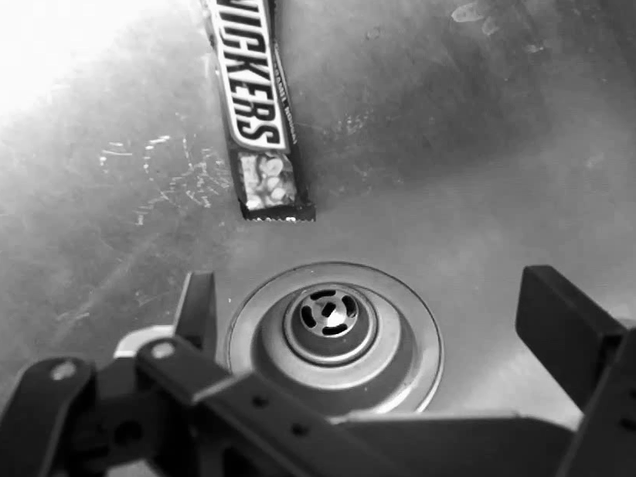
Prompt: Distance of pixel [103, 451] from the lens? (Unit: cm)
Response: 10.0

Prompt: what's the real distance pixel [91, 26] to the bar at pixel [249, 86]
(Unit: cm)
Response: 7.5

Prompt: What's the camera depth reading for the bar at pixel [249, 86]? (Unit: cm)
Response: 22.7

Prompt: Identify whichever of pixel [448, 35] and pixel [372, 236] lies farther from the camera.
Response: pixel [372, 236]

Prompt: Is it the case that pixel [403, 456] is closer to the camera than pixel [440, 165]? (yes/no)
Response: Yes

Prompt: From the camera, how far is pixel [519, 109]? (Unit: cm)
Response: 25.4

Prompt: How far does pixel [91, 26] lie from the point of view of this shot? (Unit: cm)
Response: 23.1

